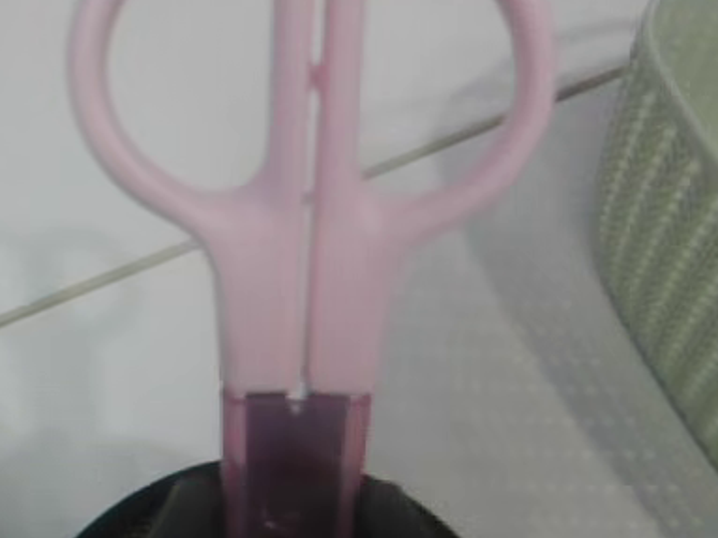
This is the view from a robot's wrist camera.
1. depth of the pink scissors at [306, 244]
4.0 inches
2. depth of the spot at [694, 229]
9.0 inches
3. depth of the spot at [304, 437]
4.1 inches
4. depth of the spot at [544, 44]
4.1 inches
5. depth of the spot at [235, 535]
4.1 inches
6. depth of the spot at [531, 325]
11.6 inches
